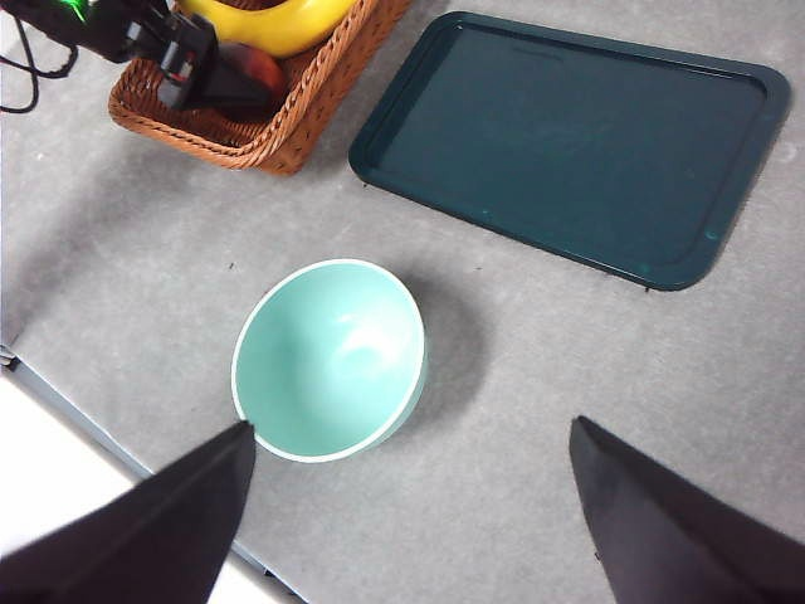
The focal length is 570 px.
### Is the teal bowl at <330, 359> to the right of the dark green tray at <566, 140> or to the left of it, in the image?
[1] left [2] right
1

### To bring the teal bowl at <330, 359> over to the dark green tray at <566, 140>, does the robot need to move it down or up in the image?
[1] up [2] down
1

